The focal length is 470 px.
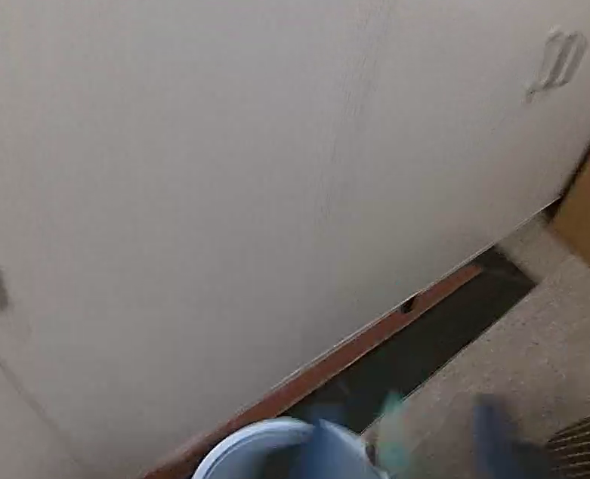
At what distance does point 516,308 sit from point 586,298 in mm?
247

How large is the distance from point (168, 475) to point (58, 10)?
2.193 feet

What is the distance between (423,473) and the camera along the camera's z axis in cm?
70.6

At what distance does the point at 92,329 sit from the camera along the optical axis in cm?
37.8

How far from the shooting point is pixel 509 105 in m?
0.603

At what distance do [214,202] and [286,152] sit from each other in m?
0.076

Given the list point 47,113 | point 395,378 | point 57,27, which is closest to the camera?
point 57,27

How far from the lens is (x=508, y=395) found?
2.697 ft

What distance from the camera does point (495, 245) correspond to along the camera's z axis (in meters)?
1.128

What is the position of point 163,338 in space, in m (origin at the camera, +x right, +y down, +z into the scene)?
(-0.137, 0.096, 0.455)

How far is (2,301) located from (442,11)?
0.441 meters

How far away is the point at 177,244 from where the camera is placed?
0.388 m

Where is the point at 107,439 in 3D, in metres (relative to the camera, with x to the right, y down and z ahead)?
(-0.239, 0.227, 0.494)

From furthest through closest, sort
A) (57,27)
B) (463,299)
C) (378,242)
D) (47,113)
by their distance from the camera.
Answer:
(463,299), (378,242), (47,113), (57,27)

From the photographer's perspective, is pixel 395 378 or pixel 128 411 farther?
pixel 395 378

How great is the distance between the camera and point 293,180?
43.2 centimetres

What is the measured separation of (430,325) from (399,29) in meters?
0.702

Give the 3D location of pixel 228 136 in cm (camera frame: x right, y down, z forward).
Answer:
(-5.3, -7.9, 34.8)

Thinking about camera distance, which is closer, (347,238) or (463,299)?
(347,238)

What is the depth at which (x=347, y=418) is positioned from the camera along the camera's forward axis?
2.559ft

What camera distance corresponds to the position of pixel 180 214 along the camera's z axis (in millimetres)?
368

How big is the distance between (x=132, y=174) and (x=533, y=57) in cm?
53.5
